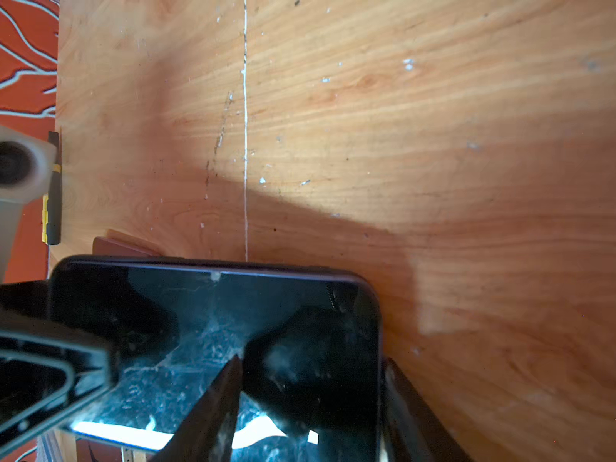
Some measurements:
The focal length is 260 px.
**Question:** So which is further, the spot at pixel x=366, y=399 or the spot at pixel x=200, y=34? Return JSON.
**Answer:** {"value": "spot at pixel x=200, y=34"}

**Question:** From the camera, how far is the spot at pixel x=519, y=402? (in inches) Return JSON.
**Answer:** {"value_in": 2.9}

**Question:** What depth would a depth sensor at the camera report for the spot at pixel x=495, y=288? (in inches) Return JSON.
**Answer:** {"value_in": 3.1}

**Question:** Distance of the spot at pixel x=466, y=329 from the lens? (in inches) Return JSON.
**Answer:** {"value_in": 3.3}

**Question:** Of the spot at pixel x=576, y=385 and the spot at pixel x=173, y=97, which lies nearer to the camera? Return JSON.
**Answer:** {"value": "spot at pixel x=576, y=385"}

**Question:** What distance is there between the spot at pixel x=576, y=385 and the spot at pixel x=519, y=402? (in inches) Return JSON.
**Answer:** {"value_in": 0.6}

